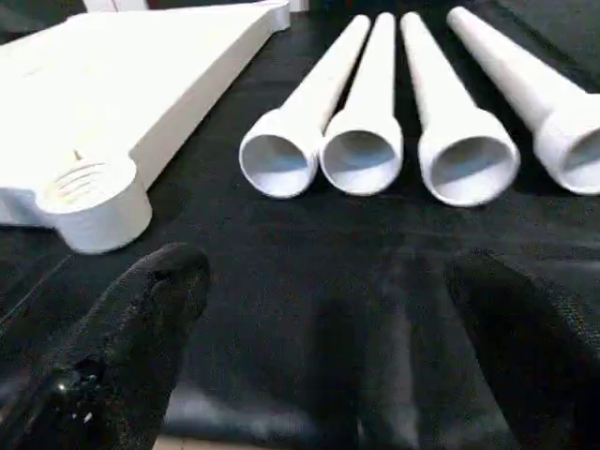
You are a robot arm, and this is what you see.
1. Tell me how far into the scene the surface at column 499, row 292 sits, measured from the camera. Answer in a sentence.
The depth is 8 cm.
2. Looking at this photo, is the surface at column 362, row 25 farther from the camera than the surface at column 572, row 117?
yes
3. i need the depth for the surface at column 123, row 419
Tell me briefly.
Estimated at 6 cm.
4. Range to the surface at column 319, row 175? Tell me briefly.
Close to 27 cm.
